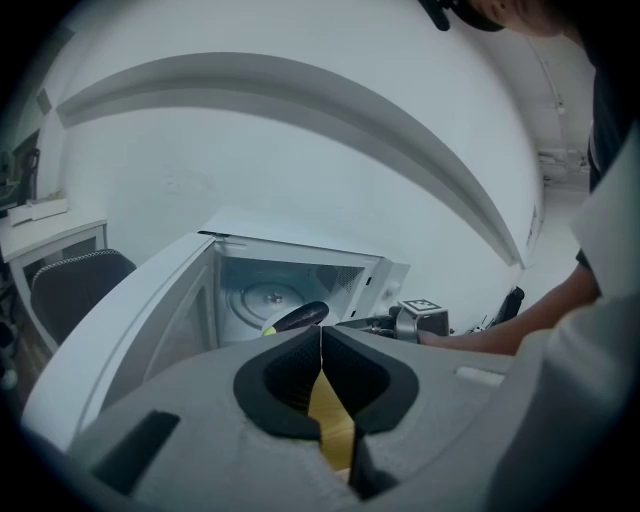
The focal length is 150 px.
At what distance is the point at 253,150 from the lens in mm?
470

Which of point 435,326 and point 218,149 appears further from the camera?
point 218,149

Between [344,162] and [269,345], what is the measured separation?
64.5 centimetres

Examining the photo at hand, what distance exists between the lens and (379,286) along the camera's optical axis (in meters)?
0.354

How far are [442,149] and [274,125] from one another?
0.704 meters

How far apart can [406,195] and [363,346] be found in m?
0.764

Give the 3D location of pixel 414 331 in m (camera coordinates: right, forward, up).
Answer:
(0.126, 0.172, -0.104)

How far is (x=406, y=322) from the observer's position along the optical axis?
183 millimetres

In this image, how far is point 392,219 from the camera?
0.664m

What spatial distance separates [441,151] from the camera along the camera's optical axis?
484 millimetres

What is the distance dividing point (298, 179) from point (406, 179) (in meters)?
0.502

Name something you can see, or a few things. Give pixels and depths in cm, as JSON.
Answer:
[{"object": "eggplant", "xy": [299, 316], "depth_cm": 26.6}]

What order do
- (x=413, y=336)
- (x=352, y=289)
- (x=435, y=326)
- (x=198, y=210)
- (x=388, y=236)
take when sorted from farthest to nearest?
(x=388, y=236) > (x=198, y=210) > (x=352, y=289) > (x=435, y=326) > (x=413, y=336)

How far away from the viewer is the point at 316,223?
0.601 metres

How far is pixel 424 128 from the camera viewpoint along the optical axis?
1.336 feet

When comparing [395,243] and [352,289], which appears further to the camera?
[395,243]

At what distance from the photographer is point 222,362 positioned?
5.6 cm

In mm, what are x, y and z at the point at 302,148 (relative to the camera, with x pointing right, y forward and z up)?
(-71, 503, 404)
